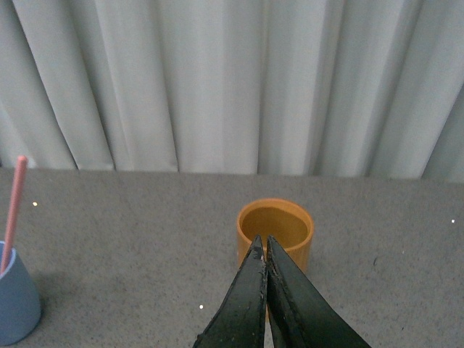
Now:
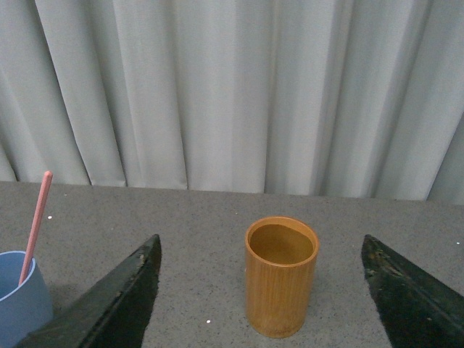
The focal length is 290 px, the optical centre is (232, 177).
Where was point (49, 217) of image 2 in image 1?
[34, 204]
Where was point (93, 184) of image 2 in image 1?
[80, 168]
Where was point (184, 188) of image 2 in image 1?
[175, 170]
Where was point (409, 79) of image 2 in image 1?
[407, 52]
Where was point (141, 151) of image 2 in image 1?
[128, 133]
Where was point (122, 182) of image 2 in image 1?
[110, 165]
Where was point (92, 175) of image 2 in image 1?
[78, 159]
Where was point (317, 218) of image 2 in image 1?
[311, 199]
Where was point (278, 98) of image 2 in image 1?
[270, 74]
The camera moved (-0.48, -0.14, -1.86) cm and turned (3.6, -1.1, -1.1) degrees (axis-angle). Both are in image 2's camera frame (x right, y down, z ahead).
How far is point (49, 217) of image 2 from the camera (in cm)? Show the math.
Same point in image 1: (34, 204)
Lens distortion: small
With the camera's turn undone = (34, 204) rotated by (-3.6, 1.1, 1.1) degrees = (40, 218)
Disparity in x = 40 - 49 = -9 px, too small to triangulate
Depth ≈ 56.2 cm
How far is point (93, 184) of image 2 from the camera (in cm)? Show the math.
Same point in image 1: (80, 168)
Lens distortion: small
With the camera's turn undone = (80, 168) rotated by (-3.6, 1.1, 1.1) degrees = (87, 183)
Disparity in x = 87 - 93 = -6 px, too small to triangulate
Depth ≈ 66.0 cm
